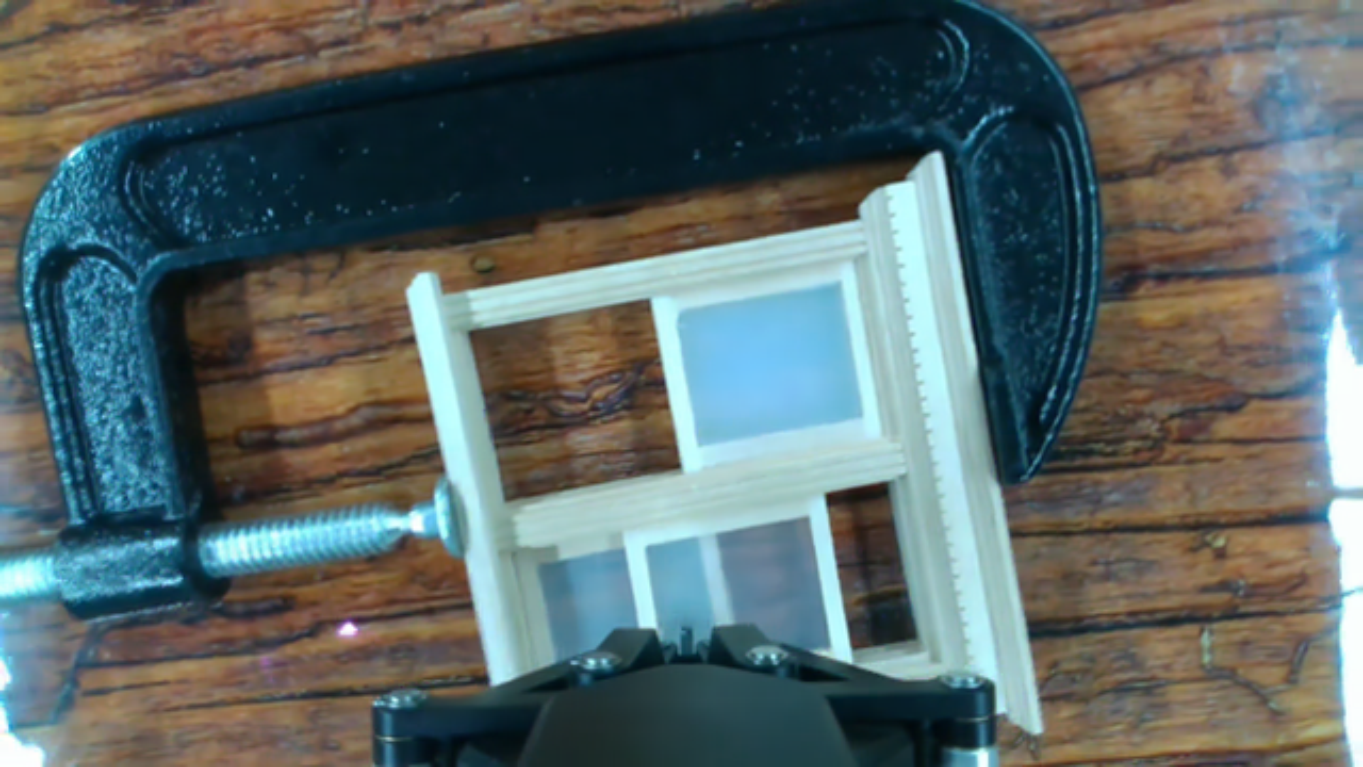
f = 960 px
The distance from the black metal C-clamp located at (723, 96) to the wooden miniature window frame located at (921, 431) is 0.11 meters.
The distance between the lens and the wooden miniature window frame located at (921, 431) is 0.27 meters.
